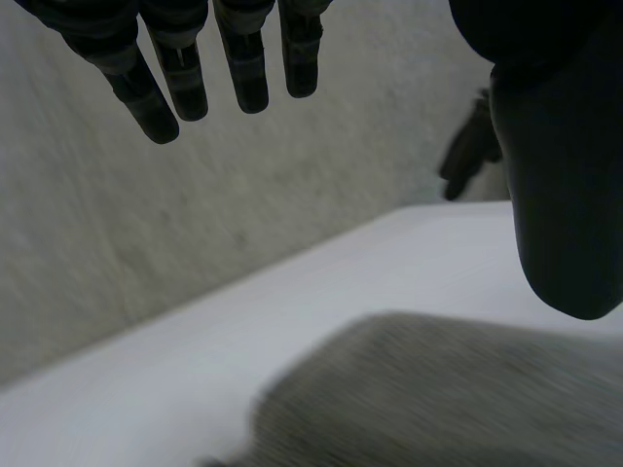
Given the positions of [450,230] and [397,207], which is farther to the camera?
[397,207]

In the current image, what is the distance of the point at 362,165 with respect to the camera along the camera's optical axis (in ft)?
2.87

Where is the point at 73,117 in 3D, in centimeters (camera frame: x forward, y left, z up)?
(53.4, 33.7, 16.9)

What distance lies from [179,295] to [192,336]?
0.502 ft

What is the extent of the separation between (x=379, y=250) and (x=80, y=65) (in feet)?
1.73

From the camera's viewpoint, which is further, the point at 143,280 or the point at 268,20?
the point at 268,20

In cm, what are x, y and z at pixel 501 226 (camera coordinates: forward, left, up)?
(59.4, -29.6, 1.6)

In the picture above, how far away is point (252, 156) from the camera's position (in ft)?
2.31

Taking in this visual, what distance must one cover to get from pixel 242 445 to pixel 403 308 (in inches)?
8.36

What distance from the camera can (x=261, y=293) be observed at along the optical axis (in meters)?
0.59

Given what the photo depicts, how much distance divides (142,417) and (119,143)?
0.41 m

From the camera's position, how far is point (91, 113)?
1.795 feet

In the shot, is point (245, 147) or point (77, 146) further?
point (245, 147)

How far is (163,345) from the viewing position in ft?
1.60

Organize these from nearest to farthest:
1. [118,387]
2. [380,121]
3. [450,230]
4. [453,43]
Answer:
[118,387] < [450,230] < [380,121] < [453,43]

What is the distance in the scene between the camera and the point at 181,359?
430 mm

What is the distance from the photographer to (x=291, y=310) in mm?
485

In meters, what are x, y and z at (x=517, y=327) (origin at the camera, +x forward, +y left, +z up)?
(0.311, -0.168, -0.075)

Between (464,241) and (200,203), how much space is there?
429 mm

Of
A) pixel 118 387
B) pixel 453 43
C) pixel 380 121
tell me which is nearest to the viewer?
pixel 118 387

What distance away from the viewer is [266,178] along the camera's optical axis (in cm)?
72.2

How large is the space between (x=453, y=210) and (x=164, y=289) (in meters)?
0.57

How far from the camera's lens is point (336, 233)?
2.724 ft
